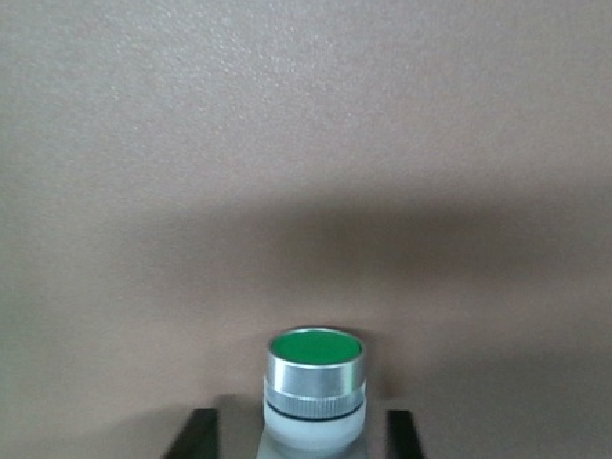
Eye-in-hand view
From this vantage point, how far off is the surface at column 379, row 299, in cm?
16.0 centimeters
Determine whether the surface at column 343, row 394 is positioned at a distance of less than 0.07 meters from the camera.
no
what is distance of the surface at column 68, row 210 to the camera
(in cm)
16.0 centimeters
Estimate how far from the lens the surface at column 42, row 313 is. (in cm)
16.5 centimeters
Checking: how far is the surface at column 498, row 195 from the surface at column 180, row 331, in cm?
10.3 centimeters
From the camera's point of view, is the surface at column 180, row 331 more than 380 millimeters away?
no
